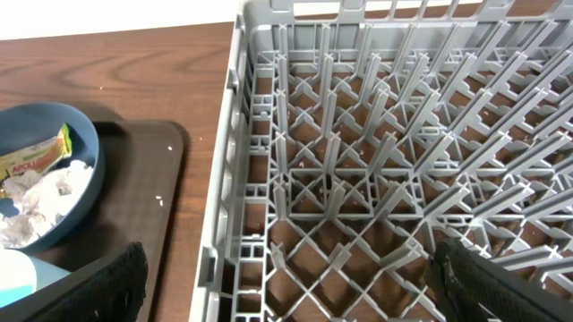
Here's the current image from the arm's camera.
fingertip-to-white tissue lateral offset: Left: 27 centimeters
